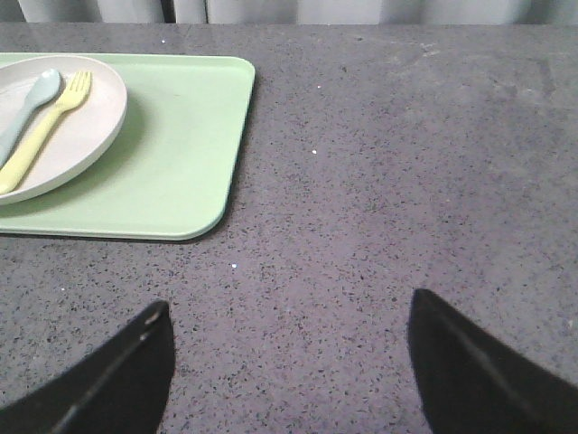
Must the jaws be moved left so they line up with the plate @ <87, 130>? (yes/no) Yes.
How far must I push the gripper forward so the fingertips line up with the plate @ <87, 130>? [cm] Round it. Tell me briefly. Roughly 34cm.
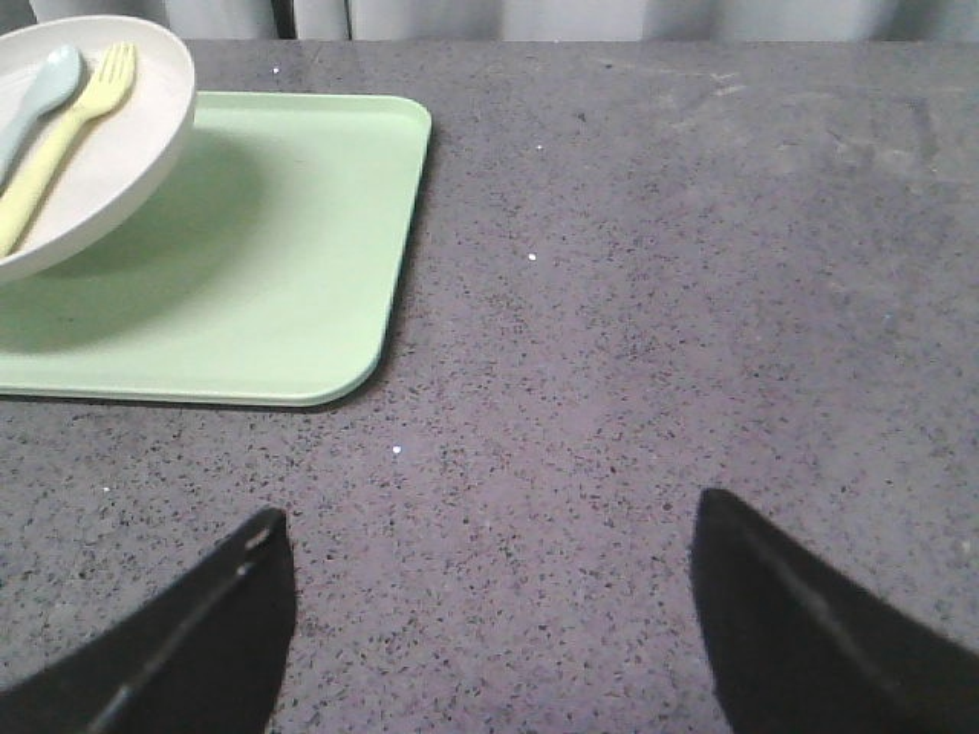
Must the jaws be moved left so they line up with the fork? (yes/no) Yes.
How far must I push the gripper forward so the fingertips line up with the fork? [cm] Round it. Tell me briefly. Roughly 34cm.
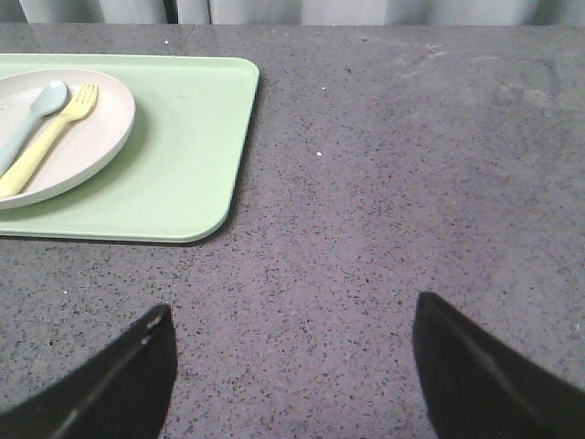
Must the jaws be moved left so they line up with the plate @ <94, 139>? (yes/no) Yes.
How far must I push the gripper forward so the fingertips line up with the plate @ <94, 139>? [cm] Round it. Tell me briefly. Roughly 33cm.
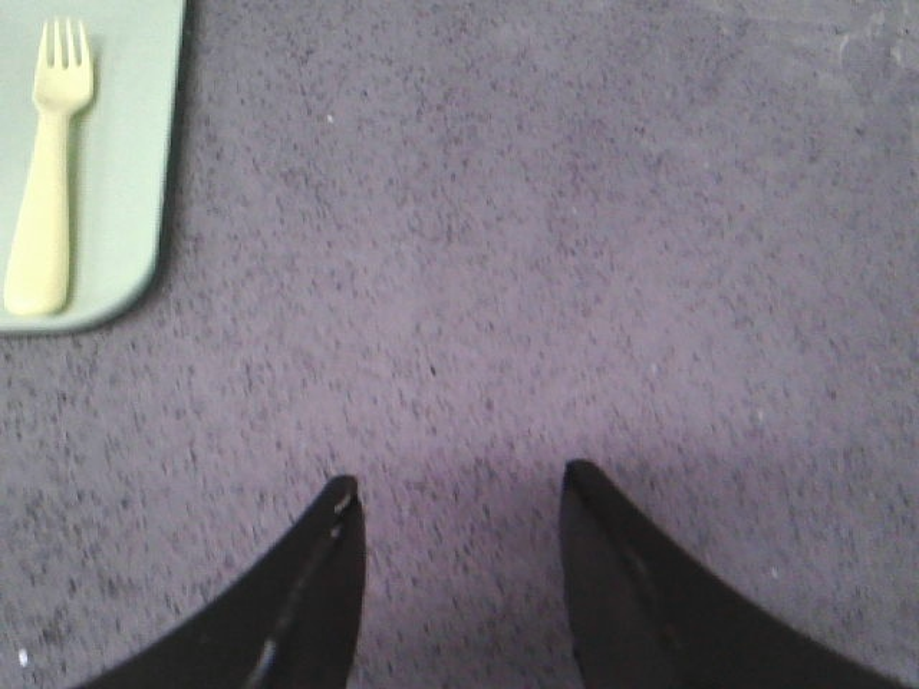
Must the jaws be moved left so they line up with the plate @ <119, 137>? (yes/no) Yes.
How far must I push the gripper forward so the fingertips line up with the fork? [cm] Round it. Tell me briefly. Roughly 18cm.
